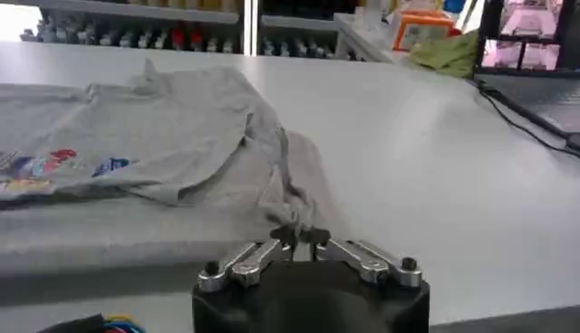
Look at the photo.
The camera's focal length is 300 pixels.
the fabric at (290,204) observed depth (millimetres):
286
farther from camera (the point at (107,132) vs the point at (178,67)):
point at (178,67)
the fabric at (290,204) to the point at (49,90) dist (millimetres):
403
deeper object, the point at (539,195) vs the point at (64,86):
point at (64,86)
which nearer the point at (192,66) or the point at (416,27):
point at (192,66)
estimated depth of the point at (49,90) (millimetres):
426
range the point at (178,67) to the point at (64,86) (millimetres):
179
